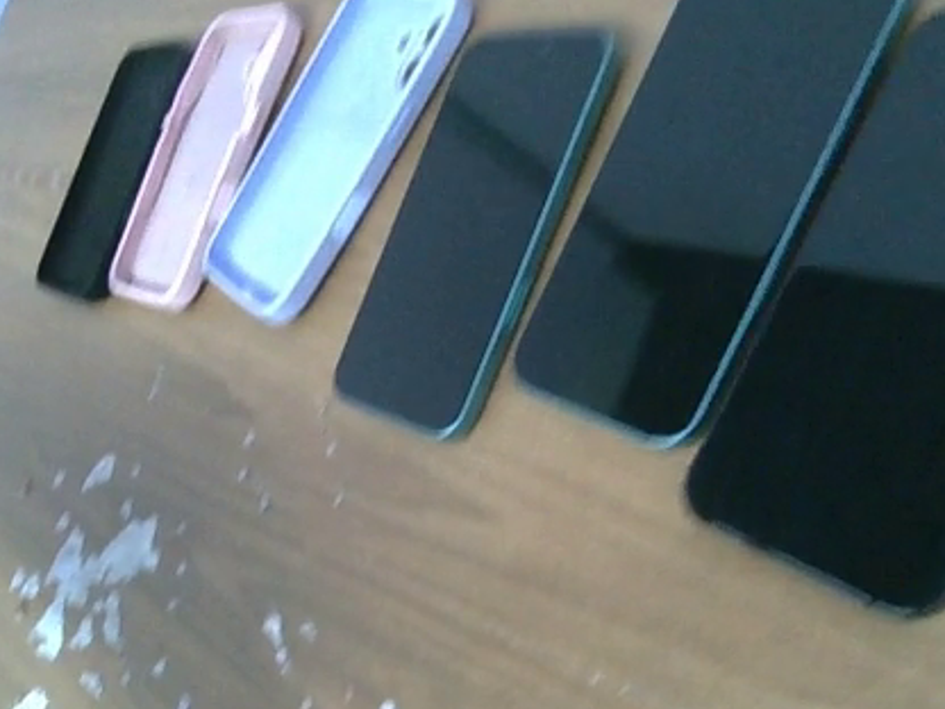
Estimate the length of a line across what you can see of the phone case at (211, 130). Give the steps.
Physical size ≈ 15.5 cm
Edge pixels: (141, 303), (262, 8)
Apparent size = sqrt((262 - 141)^2 + (303 - 8)^2) = 319 px
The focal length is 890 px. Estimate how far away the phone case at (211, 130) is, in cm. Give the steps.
Depth = focal length * physical size / apparent size = 890 * 15.5 / 319 = 43.2 cm
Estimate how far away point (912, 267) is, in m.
0.21
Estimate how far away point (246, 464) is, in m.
0.37
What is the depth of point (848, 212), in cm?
22.7
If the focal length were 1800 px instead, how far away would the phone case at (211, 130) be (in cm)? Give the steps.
Depth = focal length * physical size / apparent size = 1800 * 15.5 / 319 = 87.5 cm
